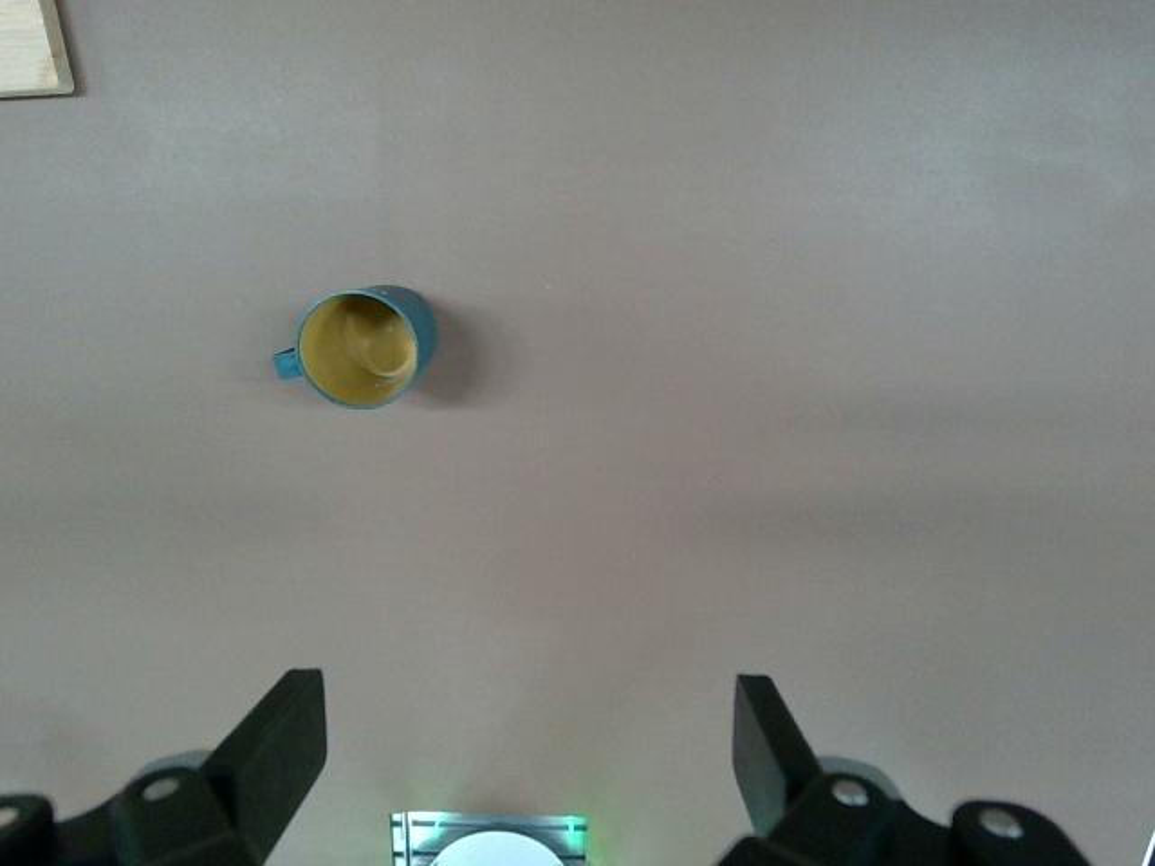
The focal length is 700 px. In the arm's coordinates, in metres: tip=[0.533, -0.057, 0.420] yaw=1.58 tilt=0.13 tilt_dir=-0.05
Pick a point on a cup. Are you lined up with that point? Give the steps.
Cup: pixel (367, 341)
Where the gripper would land: (567, 381)
Offset right in the image ~ -0.160 m
Offset up in the image ~ 0.035 m
Image right, in the arm's axes = (cos(yaw), sin(yaw)) = (cos(1.58), sin(1.58)) = (-0.009, 1.000)
Image up, in the arm's axes = (-sin(yaw), cos(yaw)) = (-1.000, -0.009)
Move = offset right * image right + offset up * image up = -0.160 * (-0.009, 1.000) + 0.035 * (-1.000, -0.009) = (-0.034, -0.160) m
Goal = tip + move = (0.533, -0.057) + (-0.034, -0.160) = (0.499, -0.217) m
Length of the move = sqrt((-0.034)**2 + (-0.160)**2) = 0.164 m
Lined up (within 0.02 m)? 0.164 >= 0.02, so no
